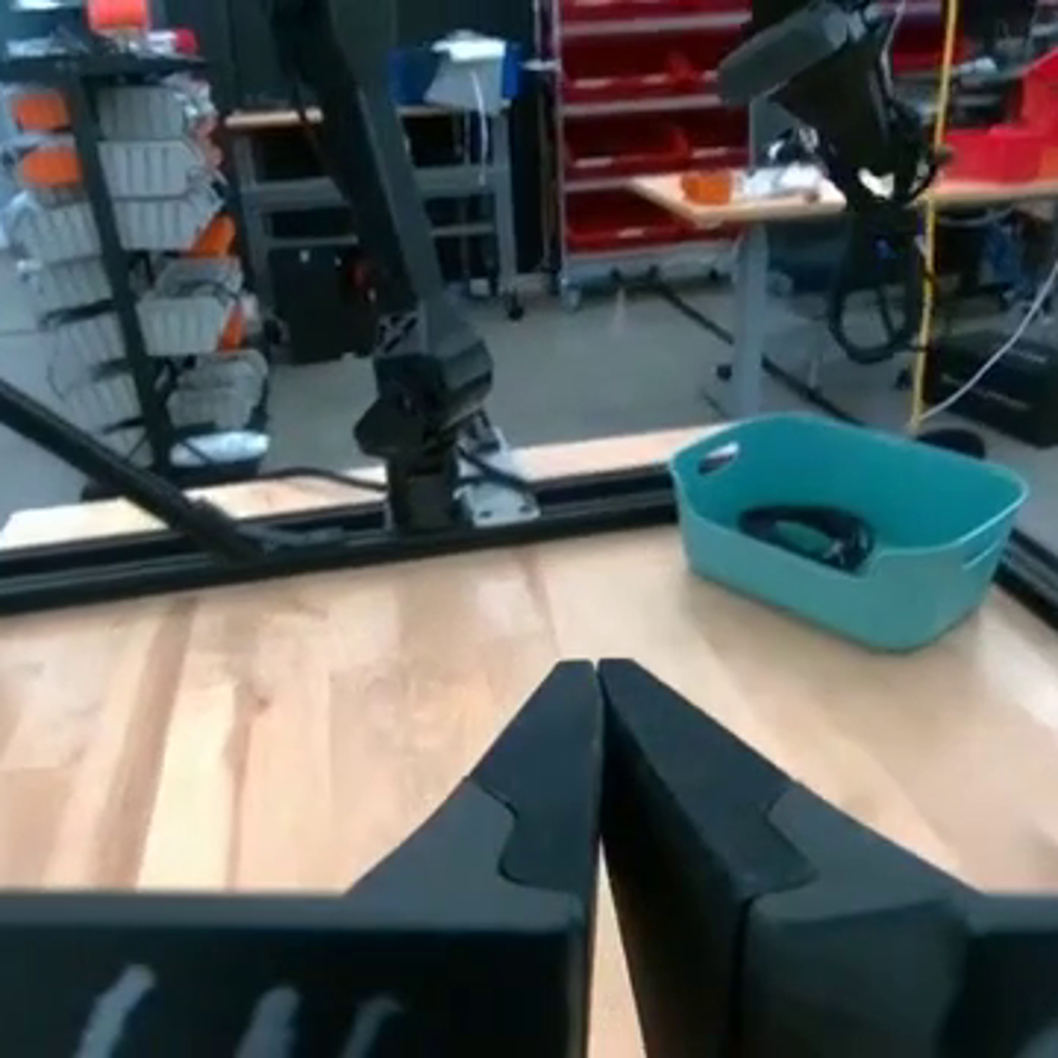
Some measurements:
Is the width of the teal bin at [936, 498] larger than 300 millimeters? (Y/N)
N.

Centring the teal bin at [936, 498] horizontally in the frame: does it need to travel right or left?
Left.

